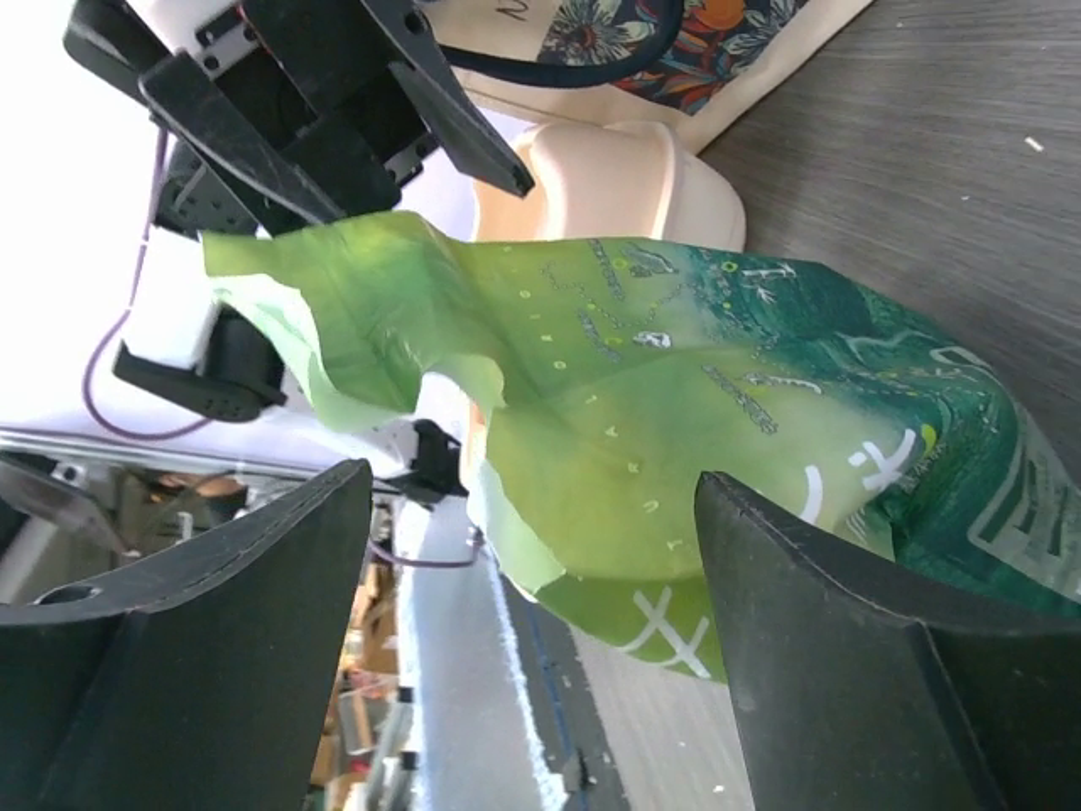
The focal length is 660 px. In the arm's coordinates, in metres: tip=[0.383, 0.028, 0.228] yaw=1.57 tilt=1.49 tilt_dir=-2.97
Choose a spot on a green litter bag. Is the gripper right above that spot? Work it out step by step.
Green litter bag: pixel (629, 367)
Where the gripper would land: (590, 495)
Offset right in the picture ≈ -0.009 m (measured in the arm's xy plane; from this camera angle, the point appears right of the landing spot)
Offset up in the picture ≈ 0.046 m
Picture right, in the arm's axes = (cos(yaw), sin(yaw)) = (cos(1.57), sin(1.57)) = (0.001, 1.000)
Picture up, in the arm's axes = (-sin(yaw), cos(yaw)) = (-1.000, 0.001)
Move = offset right × picture right + offset up × picture up = -0.009 × (0.001, 1.000) + 0.046 × (-1.000, 0.001) = (-0.046, -0.009) m
Goal = tip + move = (0.383, 0.028) + (-0.046, -0.009) = (0.337, 0.019) m
Distance to move = √((-0.046)² + (-0.009)²) = 0.047 m
Lined up (within 0.02 m)? 0.047 ≥ 0.02, so no
